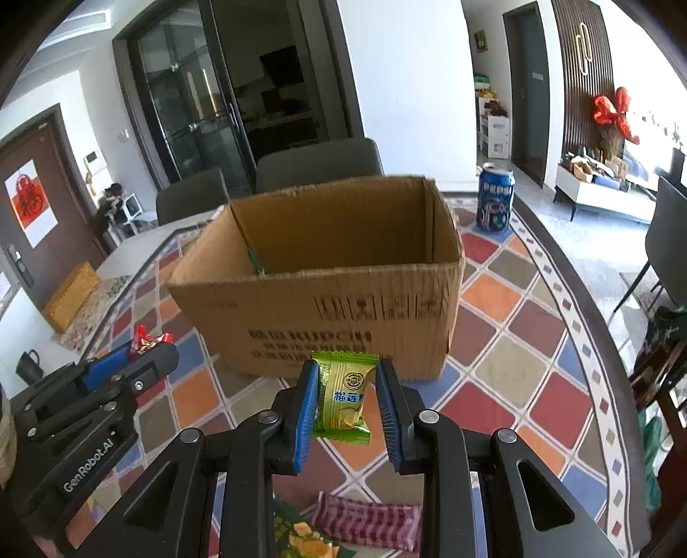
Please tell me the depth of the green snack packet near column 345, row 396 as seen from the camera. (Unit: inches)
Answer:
4.3
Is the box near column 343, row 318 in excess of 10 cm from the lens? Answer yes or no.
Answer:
yes
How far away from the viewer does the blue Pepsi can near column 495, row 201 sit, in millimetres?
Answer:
361
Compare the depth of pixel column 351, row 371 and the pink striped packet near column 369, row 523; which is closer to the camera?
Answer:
pixel column 351, row 371
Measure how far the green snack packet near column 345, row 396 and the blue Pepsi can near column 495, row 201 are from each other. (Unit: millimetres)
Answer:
400
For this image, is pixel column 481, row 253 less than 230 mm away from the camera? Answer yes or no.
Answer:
no
